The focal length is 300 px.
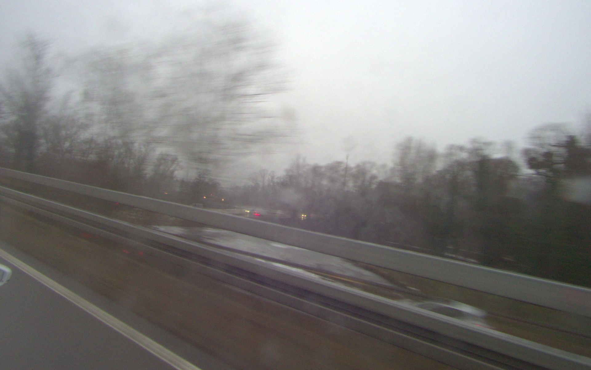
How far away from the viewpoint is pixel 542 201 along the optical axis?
36.8 meters

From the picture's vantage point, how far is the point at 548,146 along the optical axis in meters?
37.2

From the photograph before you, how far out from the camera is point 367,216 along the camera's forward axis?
72.2 m

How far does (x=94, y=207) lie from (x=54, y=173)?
31.2ft

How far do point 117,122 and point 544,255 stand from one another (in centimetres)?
4417

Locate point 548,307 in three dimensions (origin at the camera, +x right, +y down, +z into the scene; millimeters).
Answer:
(24555, 10688, 29629)

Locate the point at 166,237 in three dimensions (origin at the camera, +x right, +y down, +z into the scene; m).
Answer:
(-4.19, 1.38, 9.80)

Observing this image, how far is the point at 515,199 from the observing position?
1508 inches

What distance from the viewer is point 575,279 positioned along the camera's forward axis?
31.2 m

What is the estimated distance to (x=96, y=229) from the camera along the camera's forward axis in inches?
192

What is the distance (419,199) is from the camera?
58001 millimetres

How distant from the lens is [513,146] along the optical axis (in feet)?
129

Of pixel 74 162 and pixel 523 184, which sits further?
pixel 523 184

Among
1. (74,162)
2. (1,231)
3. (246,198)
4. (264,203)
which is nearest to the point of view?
(1,231)

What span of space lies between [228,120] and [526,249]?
3997cm

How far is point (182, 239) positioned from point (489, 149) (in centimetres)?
4490

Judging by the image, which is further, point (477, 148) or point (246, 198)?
point (477, 148)

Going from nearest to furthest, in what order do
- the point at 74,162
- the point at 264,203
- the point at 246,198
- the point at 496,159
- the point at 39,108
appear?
the point at 264,203, the point at 246,198, the point at 74,162, the point at 39,108, the point at 496,159

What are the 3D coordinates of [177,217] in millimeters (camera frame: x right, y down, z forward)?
(-1640, 318, 4159)

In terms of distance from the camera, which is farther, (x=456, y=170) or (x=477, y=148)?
(x=456, y=170)

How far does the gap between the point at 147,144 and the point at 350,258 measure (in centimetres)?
4679

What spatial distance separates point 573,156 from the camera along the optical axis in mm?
34372

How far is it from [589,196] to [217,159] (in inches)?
1446
